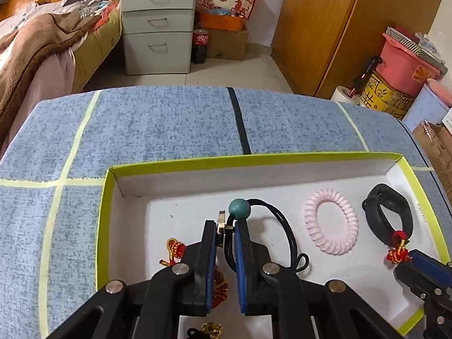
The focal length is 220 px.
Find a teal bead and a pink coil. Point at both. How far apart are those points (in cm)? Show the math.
Teal bead: at (240, 207), depth ≈ 12.3 cm
Pink coil: at (339, 247), depth ≈ 13.6 cm
Difference in the image plane ≈ 8.4 cm
Depth difference = 13.6 − 12.3 = 1.3 cm
Distance = √(difference in the image plane² + depth difference²) = √(8.4² + 1.3²) = 8.5 cm
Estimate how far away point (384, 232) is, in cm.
14.1
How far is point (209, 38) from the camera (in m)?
1.197
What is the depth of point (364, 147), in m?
0.218
